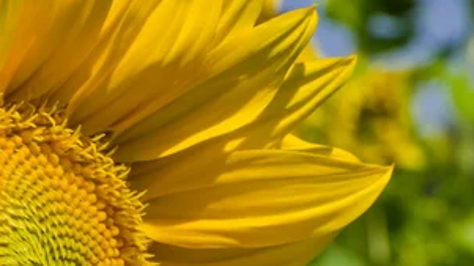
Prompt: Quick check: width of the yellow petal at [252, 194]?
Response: 0.7 inches

